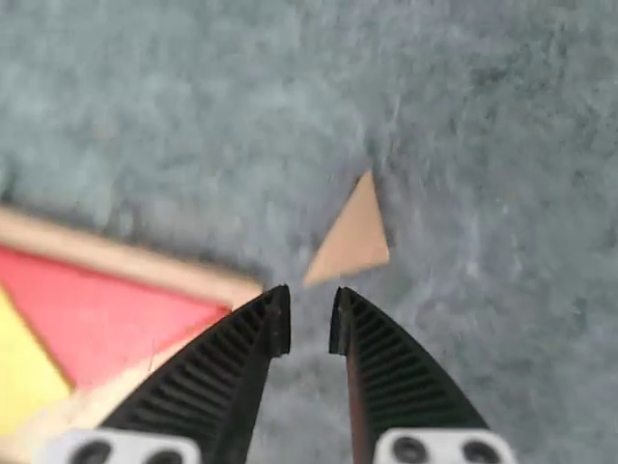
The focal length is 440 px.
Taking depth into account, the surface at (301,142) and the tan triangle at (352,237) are 4 cm apart.
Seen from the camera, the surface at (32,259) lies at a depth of 17 cm.
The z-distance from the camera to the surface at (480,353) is 18 cm.
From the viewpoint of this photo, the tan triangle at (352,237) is 17 cm away.
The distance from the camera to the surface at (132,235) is 17 cm.
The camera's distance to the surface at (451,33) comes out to 16 cm.
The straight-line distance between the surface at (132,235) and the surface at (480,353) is 15 cm.
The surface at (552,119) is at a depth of 16 cm.
